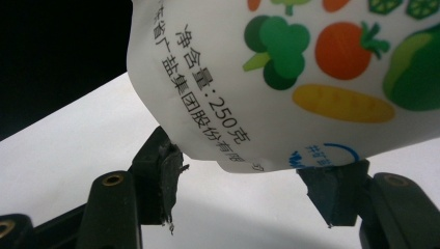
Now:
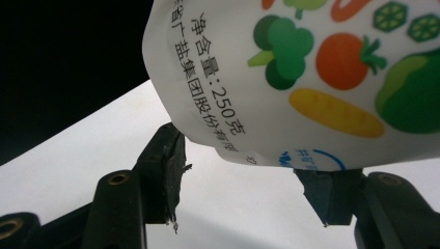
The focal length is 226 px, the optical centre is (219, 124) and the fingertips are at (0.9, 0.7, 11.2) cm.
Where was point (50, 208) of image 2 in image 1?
[31, 191]
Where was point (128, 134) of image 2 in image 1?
[114, 118]
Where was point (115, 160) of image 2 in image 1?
[101, 144]
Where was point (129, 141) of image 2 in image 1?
[116, 125]
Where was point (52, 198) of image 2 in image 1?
[33, 182]
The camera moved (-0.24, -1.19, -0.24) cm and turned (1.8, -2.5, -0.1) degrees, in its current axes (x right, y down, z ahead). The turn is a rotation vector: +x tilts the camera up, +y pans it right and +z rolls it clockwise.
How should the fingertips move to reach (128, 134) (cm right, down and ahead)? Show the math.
Same point in image 1: (114, 118)
Lens distortion: small
Without the rotation = (114, 118) rotated by (-1.8, 2.5, 0.1) degrees = (126, 125)
Parallax in y = 125 - 134 = -9 px, too small to triangulate
Depth ≈ 31.4 cm
Right of the camera = (x - centre x) * depth / focal length = (128 - 219) * 31.4 / 226 = -12.6 cm
Down from the camera = (y - centre y) * depth / focal length = (134 - 124) * 31.4 / 226 = 1.4 cm
From the fingertips = (right, down, depth) - fingertips = (-12.6, 1.4, 31.4) - (0.9, 0.7, 11.2) = (-13.5, 0.7, 20.2) cm
Would the fingertips close on that exact spot? no
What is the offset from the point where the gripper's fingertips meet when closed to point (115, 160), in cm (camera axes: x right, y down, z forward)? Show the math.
Same point in image 1: (101, 144)
Lens distortion: small
Without the rotation = (101, 144) rotated by (-1.8, 2.5, 0.1) degrees = (113, 150)
Parallax in y = 150 - 160 = -10 px
Pixels from centre = 150 - 124 = 26 px
Depth = (focal length * move down - pixels from centre * move ahead) / parallax = (226 * (-1.19) - 26 * (-0.24)) / (-10) = (-268.94 - (-6.24)) / (-10) = -262.7 / (-10) = 26.3 cm
Right of the camera = (x - centre x) * depth / focal length = (115 - 219) * 26.3 / 226 = -12.1 cm
Down from the camera = (y - centre y) * depth / focal length = (160 - 124) * 26.3 / 226 = 4.2 cm
From the fingertips = (right, down, depth) - fingertips = (-12.1, 4.2, 26.3) - (0.9, 0.7, 11.2) = (-13.0, 3.5, 15.1) cm
Would the fingertips close on that exact spot? no
